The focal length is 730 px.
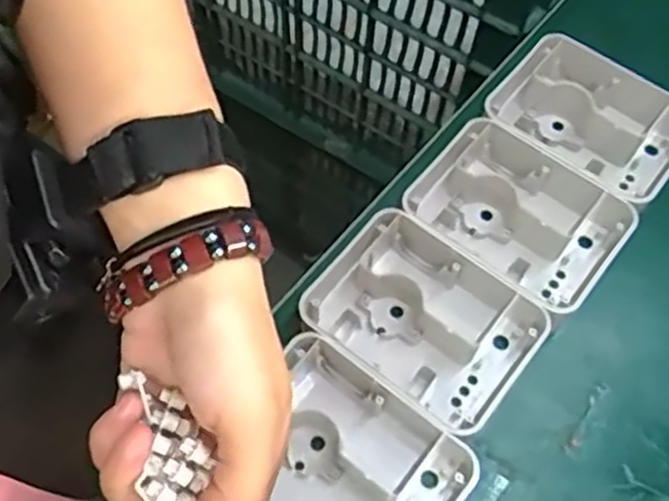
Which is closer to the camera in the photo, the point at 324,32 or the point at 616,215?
the point at 616,215

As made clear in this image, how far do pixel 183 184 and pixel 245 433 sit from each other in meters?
0.089

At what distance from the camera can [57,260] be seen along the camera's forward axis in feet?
0.861

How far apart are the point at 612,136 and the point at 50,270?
0.392m

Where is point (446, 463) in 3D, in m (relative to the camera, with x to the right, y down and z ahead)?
(0.064, 0.123, 0.424)

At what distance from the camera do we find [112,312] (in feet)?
0.860

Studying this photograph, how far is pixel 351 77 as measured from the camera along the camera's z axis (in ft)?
2.684

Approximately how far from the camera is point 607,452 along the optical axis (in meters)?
0.438

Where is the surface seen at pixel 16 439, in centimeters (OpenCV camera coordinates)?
(-14.0, 8.4, 31.8)

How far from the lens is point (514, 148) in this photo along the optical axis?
50.0cm

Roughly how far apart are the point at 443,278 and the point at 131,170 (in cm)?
26.5

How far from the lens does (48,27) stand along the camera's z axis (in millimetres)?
277

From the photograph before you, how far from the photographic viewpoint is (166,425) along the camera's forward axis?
25.7 centimetres

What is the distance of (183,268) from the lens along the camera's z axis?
0.802 feet

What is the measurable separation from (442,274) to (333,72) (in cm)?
42.0

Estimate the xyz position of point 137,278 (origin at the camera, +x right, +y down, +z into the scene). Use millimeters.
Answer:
(-68, 10, 251)

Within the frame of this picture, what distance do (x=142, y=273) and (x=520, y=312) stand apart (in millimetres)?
264

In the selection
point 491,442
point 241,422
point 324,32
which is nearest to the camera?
point 241,422

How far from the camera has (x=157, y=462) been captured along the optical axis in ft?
0.828

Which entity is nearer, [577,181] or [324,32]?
[577,181]

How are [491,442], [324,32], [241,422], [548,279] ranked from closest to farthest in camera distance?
[241,422]
[491,442]
[548,279]
[324,32]

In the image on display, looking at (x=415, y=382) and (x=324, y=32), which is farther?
(x=324, y=32)

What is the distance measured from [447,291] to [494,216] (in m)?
0.065
